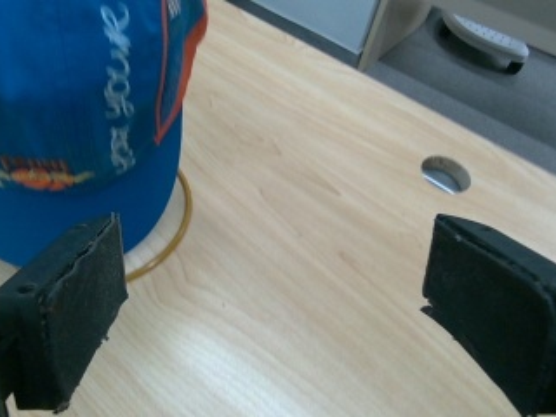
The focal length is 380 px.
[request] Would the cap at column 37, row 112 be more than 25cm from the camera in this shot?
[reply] No.
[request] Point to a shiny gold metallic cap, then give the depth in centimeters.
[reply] I can't answer that: there isn't a shiny gold metallic cap in the photo.
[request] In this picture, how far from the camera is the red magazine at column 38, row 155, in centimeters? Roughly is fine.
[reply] No red magazine in view, so I can't say.
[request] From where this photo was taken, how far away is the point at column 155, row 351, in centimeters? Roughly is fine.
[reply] 25cm.
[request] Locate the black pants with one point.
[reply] No black pants in view, so I can't say.
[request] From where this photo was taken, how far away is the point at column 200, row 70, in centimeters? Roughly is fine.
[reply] 45cm.
